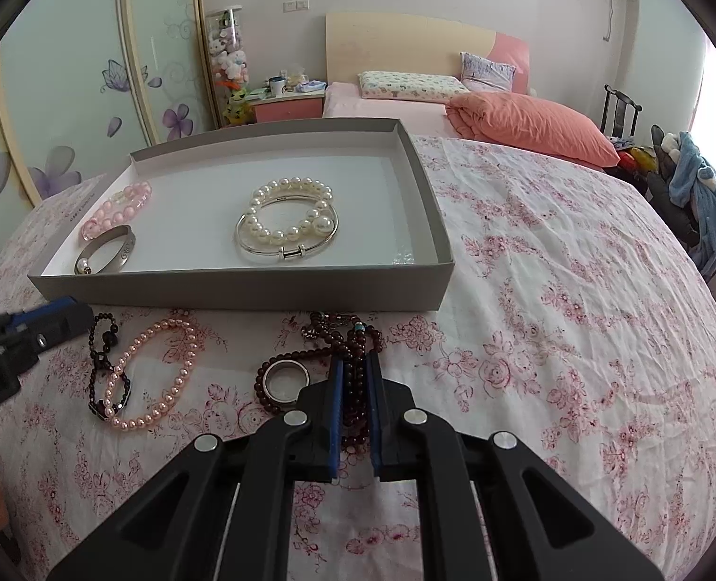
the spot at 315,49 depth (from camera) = 57.6 inches
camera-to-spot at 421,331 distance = 5.6 inches
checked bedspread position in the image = can't see any checked bedspread
